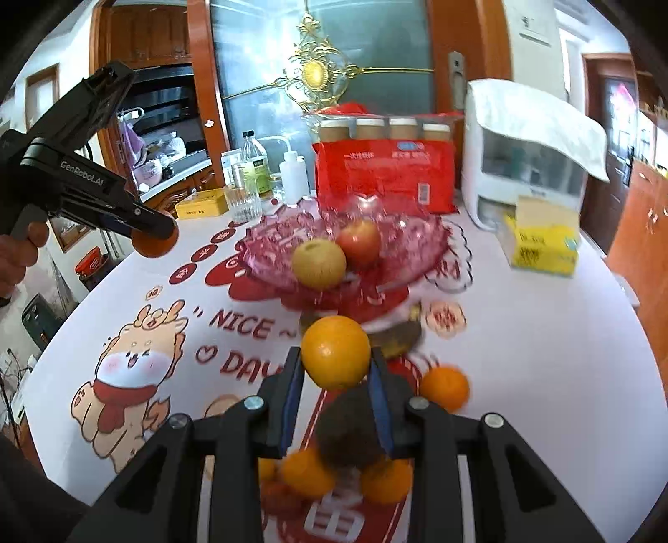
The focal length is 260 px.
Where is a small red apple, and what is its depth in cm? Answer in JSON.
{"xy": [358, 240], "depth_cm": 33.2}
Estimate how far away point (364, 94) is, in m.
0.49
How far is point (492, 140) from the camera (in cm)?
31.3
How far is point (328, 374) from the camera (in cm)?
10.1
